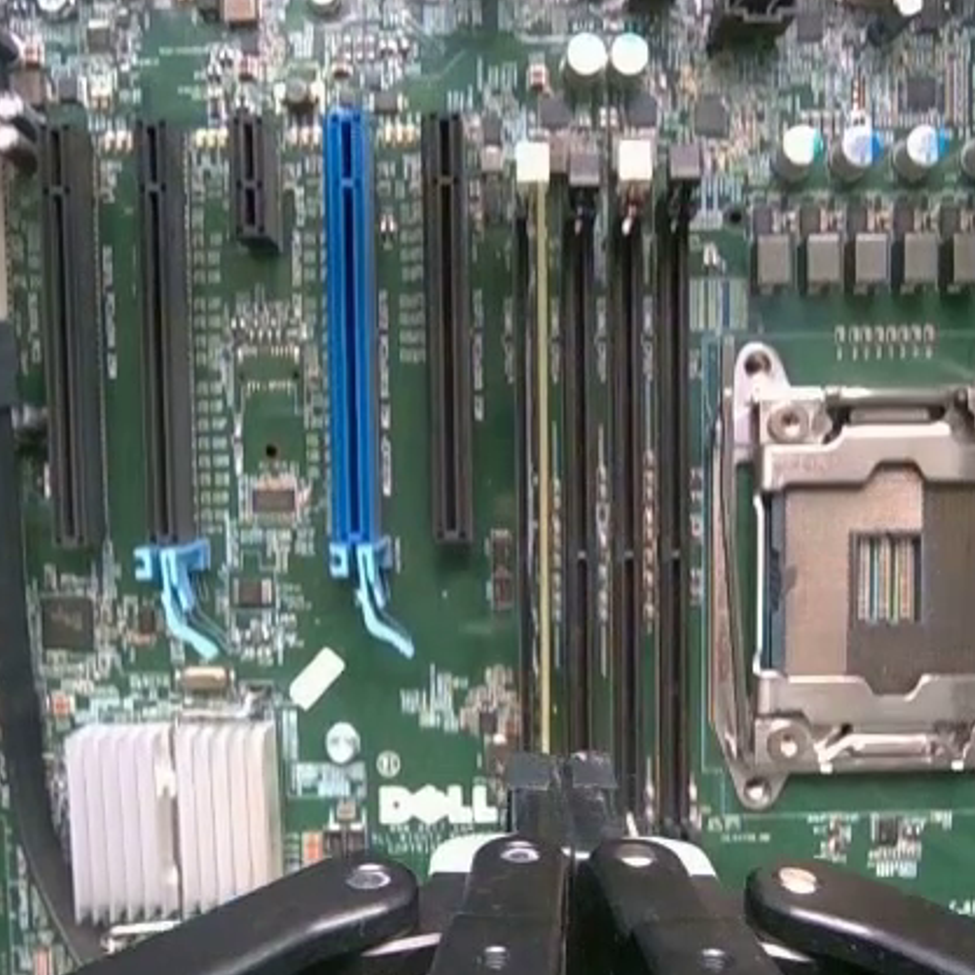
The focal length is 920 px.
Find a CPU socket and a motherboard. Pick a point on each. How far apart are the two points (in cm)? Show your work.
CPU socket: at (882, 564), depth ~ 20.1 cm
Motherboard: at (545, 326), depth ~ 19.3 cm
Difference across the image ~ 9.0 cm
Depth difference = 20.1 - 19.3 = 0.8 cm
Distance = sqrt(difference across the image**2 + depth difference**2) = sqrt(9.0**2 + 0.8**2) = 9.0 cm
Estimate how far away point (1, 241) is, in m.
0.198
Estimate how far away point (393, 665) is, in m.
0.206
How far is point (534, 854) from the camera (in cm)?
10.9
